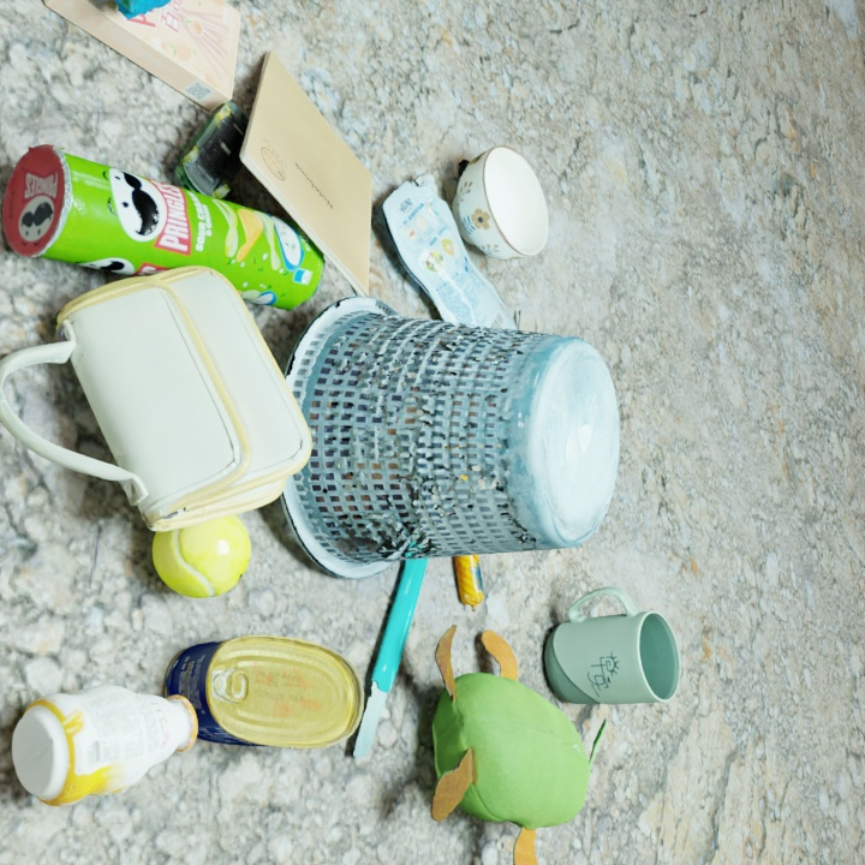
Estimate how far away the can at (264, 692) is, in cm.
76.3
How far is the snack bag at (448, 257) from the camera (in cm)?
104.5
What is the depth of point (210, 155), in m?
0.82
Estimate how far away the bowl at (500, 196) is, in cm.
110.1
